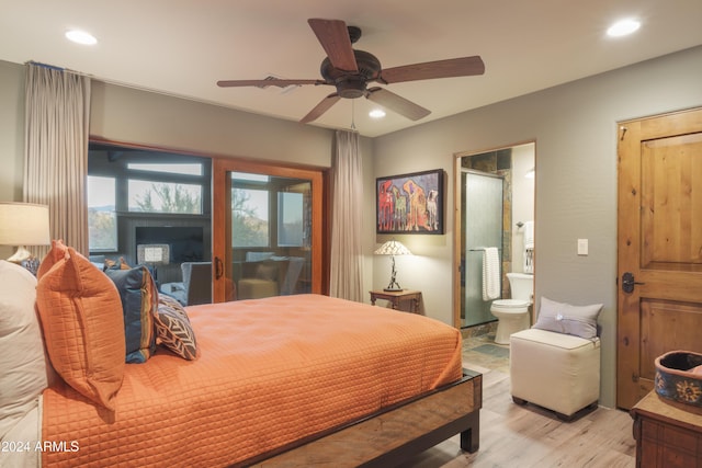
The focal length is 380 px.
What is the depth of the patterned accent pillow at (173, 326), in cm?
165.4
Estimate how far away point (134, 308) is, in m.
1.56
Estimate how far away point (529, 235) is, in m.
5.00
